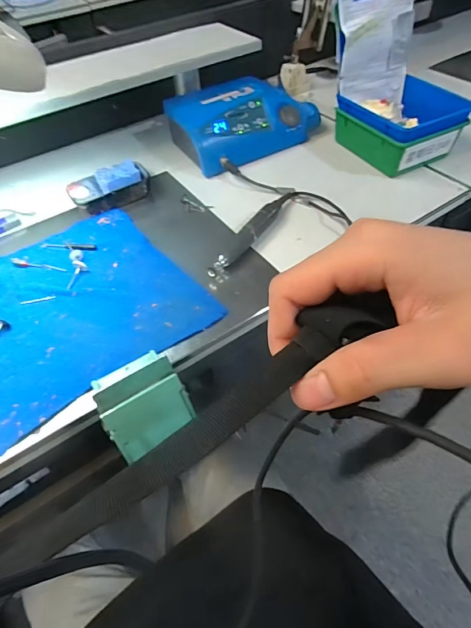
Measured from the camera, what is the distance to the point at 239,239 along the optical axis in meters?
0.538

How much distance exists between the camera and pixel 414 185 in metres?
0.633

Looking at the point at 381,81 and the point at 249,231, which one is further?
the point at 381,81

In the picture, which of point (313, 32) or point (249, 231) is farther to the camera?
point (313, 32)

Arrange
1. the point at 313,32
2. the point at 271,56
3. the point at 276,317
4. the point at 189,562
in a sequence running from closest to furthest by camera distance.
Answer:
1. the point at 276,317
2. the point at 189,562
3. the point at 313,32
4. the point at 271,56

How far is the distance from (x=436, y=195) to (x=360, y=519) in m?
0.897

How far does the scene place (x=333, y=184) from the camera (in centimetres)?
63.8

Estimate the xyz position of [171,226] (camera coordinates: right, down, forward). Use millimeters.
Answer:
(-97, -132, 579)

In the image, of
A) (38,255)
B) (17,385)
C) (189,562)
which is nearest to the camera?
(17,385)

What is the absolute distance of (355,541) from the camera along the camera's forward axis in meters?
1.042

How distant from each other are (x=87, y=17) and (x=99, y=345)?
1634mm

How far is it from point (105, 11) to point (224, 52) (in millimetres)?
1208

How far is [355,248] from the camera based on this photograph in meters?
0.157

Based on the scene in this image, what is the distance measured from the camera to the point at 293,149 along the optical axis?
72.4 centimetres

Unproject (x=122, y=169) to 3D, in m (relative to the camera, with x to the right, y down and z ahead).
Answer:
(-0.184, -0.236, 0.625)

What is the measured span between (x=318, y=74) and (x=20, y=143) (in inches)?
27.56

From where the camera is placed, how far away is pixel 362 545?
1.034 meters

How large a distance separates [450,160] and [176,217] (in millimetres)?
496

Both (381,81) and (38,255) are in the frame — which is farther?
(381,81)

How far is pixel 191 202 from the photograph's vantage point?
2.020ft

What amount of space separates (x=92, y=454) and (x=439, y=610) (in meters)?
0.974

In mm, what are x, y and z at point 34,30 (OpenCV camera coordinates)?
(-732, -1035, 1397)

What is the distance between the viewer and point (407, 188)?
0.631m
